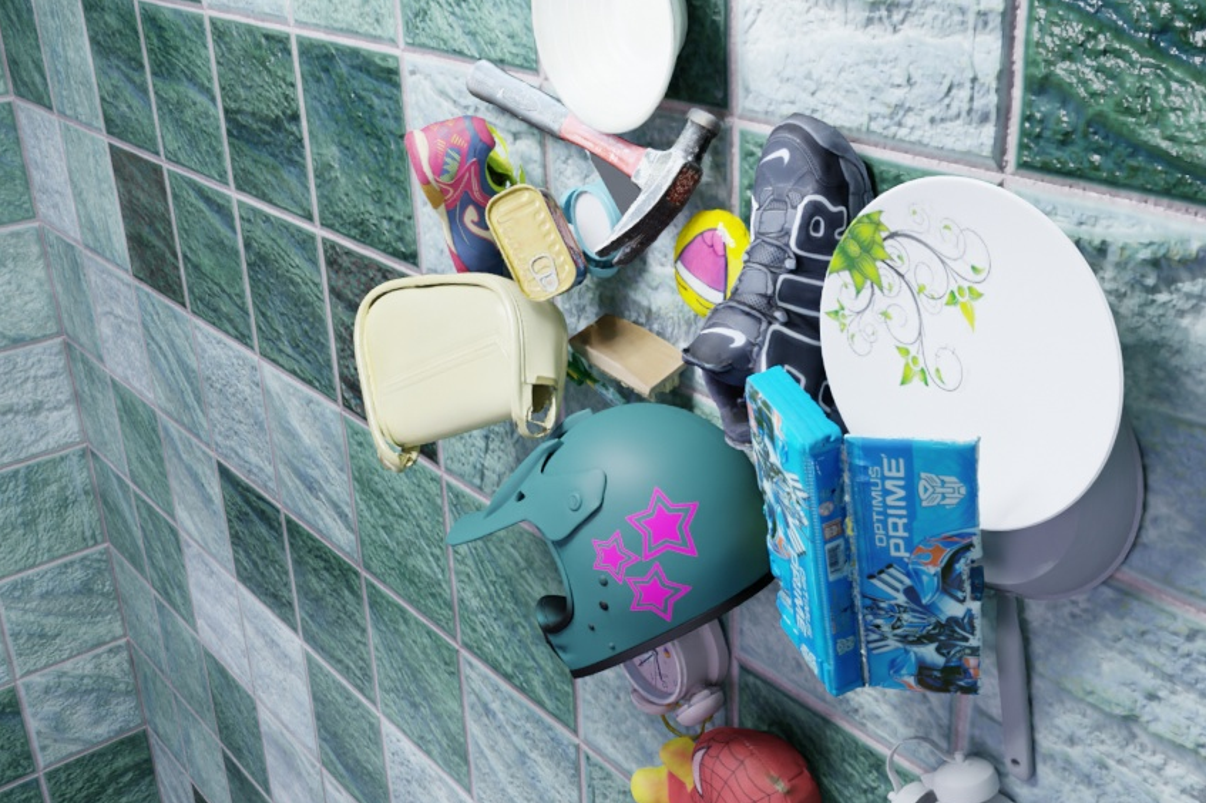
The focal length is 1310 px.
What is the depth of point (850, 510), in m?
0.859
